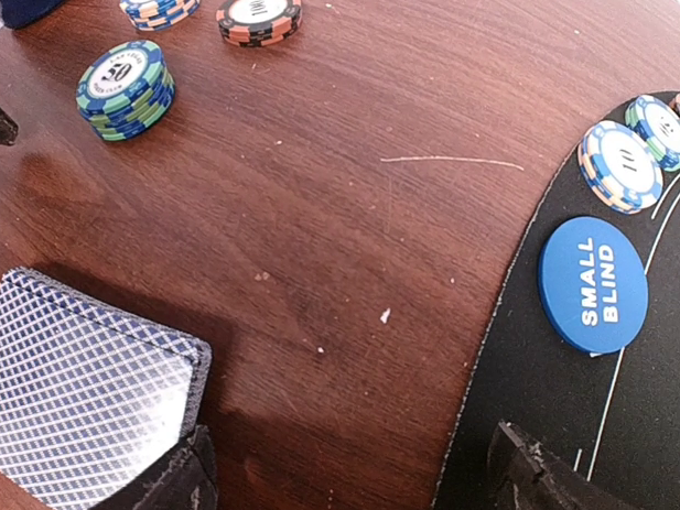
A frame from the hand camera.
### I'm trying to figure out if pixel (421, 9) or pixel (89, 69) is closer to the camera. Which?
Pixel (89, 69)

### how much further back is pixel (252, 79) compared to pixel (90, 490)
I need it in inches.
2.6 inches

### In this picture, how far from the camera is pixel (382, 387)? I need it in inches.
4.1 inches

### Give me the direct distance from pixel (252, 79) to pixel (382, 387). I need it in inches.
5.0 inches

